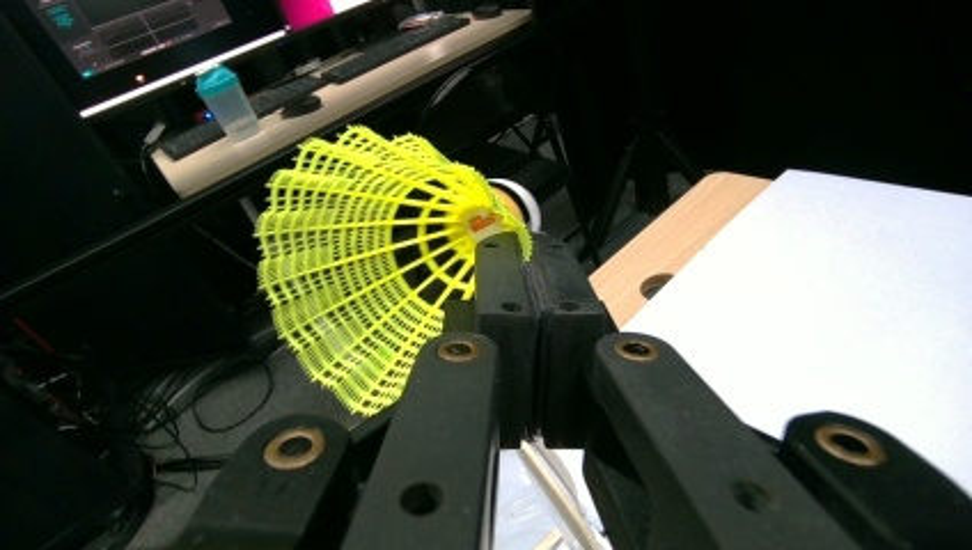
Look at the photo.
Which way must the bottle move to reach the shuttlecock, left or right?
right
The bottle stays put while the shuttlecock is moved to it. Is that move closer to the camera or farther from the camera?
farther
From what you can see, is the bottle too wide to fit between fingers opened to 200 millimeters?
No.
